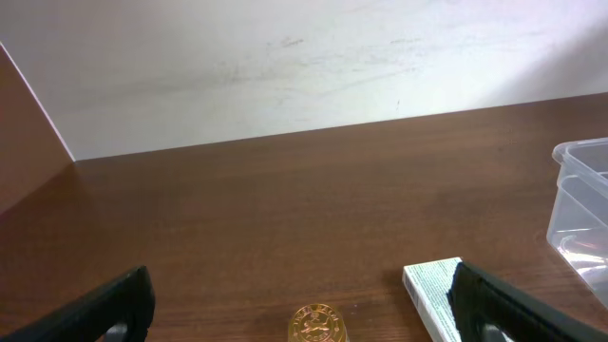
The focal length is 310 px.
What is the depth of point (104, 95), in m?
0.594
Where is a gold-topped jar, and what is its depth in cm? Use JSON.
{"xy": [317, 322], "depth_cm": 20.7}
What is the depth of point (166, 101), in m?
0.597
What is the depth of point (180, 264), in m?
0.349
